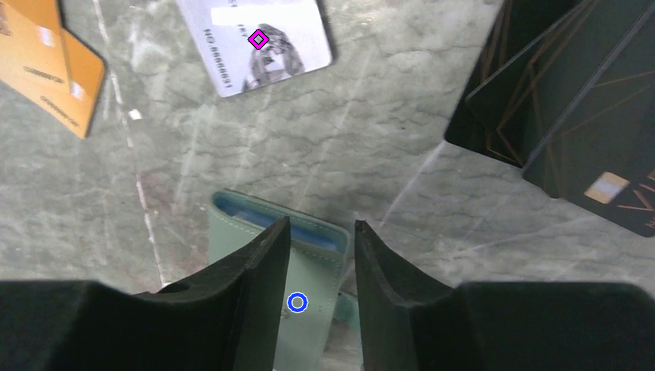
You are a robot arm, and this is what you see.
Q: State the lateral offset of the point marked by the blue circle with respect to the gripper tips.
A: left: 0.013 meters
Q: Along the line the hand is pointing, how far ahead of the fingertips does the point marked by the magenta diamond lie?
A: 0.049 meters
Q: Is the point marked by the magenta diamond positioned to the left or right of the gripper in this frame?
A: left
